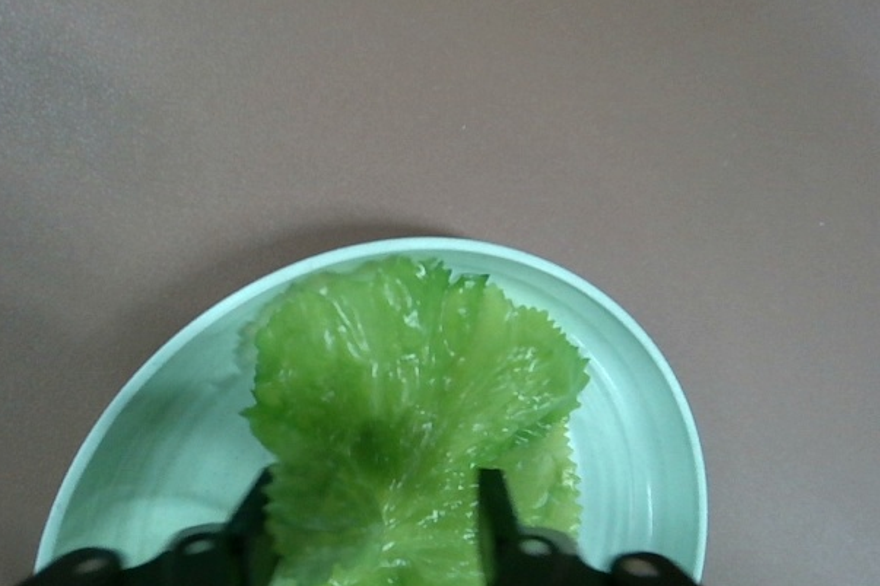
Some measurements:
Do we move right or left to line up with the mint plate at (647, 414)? right
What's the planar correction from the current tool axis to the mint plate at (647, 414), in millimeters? right 86mm, then up 24mm
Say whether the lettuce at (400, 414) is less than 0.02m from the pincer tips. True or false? false
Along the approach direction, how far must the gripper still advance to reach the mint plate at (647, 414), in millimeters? 24mm
